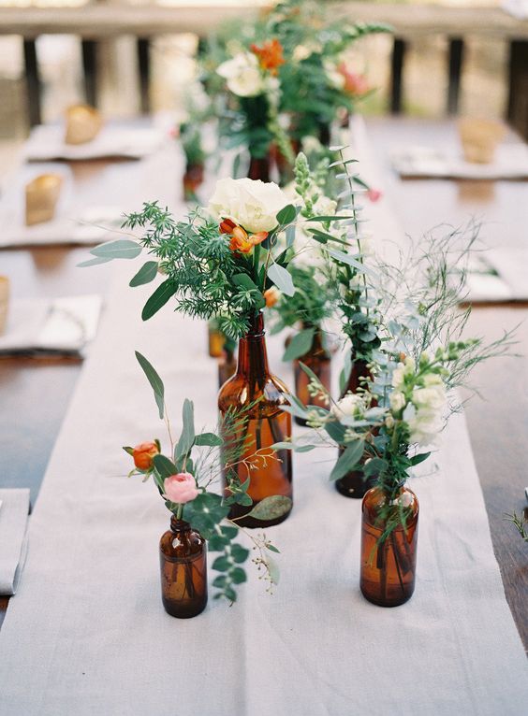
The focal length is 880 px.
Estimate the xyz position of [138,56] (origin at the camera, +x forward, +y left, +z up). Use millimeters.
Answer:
(3129, 448, 1074)

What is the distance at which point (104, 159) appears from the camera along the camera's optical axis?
2.50 m

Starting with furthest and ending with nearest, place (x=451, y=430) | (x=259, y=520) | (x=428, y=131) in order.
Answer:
(x=428, y=131) → (x=451, y=430) → (x=259, y=520)

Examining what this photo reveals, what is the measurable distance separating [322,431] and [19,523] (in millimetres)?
427

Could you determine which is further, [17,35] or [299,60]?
[17,35]

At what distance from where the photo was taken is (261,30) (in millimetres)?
2090

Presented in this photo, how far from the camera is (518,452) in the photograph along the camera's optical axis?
1.22 m

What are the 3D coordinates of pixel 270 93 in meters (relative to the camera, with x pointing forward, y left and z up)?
(1.82, -0.01, 0.55)

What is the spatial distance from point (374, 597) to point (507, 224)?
128cm

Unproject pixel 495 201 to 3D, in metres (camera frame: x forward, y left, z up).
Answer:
(2.14, -0.56, 0.38)

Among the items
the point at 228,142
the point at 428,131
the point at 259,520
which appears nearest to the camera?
the point at 259,520

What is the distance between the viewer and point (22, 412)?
4.39 ft

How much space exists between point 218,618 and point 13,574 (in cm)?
24

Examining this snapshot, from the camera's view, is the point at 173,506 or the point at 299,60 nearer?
the point at 173,506

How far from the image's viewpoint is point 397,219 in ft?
6.69

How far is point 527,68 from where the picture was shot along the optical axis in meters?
3.03

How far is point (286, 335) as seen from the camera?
157 cm

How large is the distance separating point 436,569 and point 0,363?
83 cm

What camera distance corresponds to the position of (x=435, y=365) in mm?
929

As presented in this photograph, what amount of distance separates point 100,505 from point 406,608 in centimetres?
42

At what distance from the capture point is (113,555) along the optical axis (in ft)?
3.41

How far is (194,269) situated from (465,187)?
1501mm

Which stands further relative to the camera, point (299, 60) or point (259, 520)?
point (299, 60)
